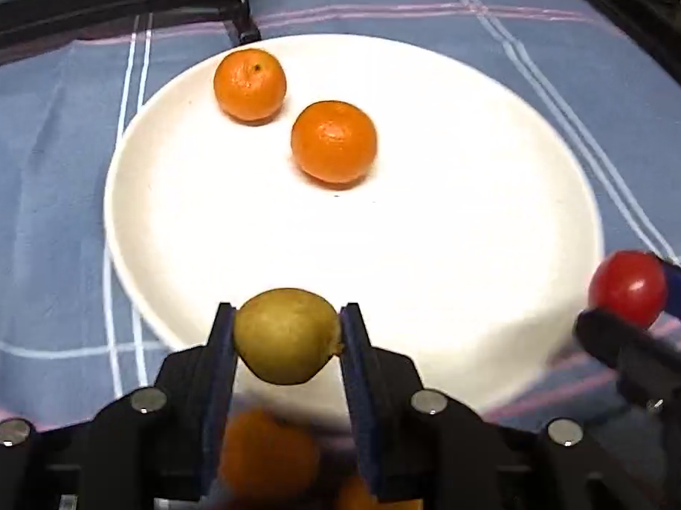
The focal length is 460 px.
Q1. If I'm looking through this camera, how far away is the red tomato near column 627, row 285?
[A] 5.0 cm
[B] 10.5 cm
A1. B

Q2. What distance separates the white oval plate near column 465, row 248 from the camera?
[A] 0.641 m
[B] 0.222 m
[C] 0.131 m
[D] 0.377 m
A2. B

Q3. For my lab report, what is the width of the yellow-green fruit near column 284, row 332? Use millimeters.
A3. 26 mm

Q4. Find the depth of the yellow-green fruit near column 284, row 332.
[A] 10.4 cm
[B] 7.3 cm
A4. A

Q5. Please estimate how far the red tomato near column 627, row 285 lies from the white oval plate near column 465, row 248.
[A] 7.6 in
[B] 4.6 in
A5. B

